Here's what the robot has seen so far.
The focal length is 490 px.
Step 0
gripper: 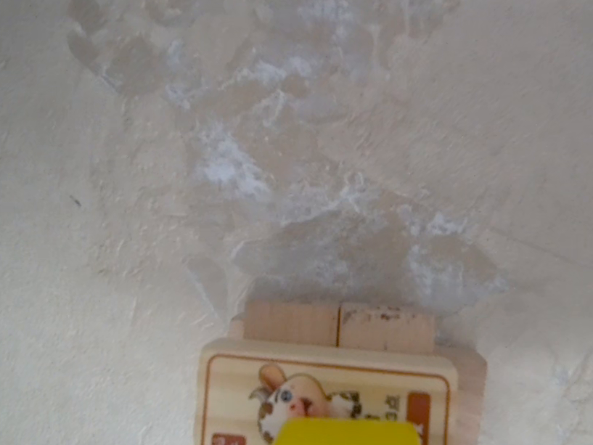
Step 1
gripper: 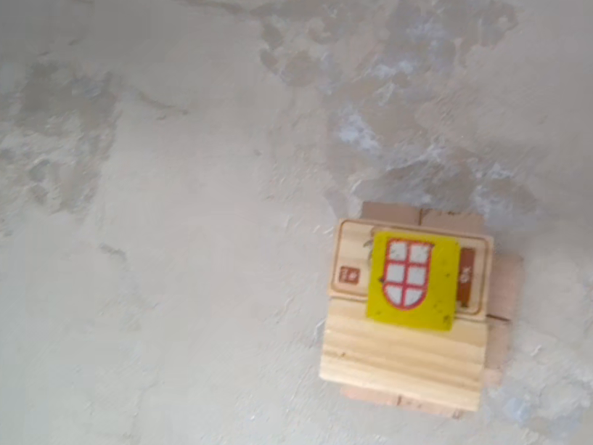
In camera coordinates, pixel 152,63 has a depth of 28.7 centimeters.
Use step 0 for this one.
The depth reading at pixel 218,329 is 16.1 centimeters.
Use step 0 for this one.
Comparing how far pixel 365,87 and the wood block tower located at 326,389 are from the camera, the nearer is the wood block tower located at 326,389.
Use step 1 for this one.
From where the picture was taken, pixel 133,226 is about 27.6 centimeters away.
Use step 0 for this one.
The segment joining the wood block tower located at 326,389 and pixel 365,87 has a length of 9.1 centimeters.
